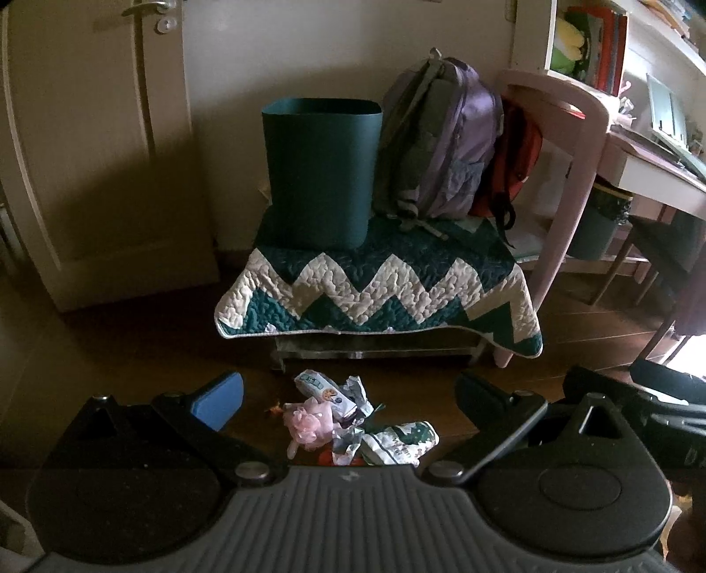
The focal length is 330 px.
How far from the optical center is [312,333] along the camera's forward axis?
83.3 centimetres

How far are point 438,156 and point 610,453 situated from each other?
72.1 cm

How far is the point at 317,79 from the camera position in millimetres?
808

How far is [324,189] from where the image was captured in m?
0.580

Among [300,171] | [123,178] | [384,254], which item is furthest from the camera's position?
[123,178]

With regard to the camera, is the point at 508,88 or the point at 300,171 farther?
the point at 508,88

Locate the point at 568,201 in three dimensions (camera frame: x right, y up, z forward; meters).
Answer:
(0.457, 0.191, 0.564)

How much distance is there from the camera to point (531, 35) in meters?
0.593

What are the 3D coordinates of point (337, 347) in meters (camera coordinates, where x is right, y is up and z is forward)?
(-0.030, -0.139, 0.836)

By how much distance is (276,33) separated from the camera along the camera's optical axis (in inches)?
27.51

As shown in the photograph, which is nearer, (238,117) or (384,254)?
(384,254)

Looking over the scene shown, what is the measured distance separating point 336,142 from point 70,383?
1104mm

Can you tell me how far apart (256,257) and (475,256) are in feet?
1.524

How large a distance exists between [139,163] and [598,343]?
1.698 metres

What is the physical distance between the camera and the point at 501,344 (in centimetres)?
77.1

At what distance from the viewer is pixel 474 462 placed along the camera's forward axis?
6.3 cm

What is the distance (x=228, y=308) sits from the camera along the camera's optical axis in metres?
0.651

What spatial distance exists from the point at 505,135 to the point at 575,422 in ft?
2.722

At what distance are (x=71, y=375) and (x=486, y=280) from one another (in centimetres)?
129.0

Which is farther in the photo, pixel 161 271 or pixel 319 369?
pixel 161 271

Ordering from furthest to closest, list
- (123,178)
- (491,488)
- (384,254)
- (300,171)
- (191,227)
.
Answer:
(191,227)
(123,178)
(384,254)
(300,171)
(491,488)

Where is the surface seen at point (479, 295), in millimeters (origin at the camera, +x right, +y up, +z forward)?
(289, -7, 700)

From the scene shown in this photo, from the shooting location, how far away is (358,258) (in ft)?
2.171
